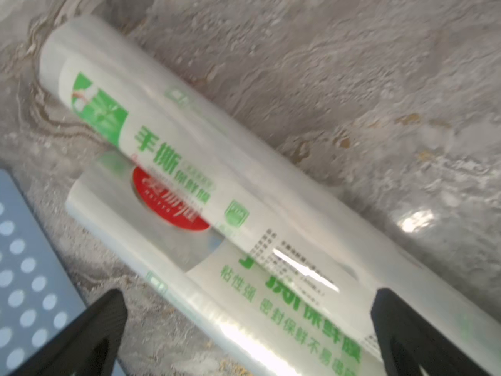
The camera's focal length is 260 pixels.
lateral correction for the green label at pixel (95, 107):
Left
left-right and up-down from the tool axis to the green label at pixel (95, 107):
9 cm to the left, 5 cm up
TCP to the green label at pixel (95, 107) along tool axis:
7 cm
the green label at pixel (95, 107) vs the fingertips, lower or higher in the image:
Higher
